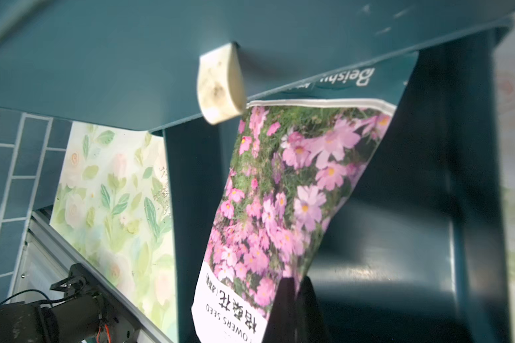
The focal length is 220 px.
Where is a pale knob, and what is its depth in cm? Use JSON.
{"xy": [221, 84], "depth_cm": 6.6}
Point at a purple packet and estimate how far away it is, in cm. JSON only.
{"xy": [296, 186], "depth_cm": 9.6}
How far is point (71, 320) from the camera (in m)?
0.336
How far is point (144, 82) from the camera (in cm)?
8.4
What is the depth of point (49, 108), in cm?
9.3
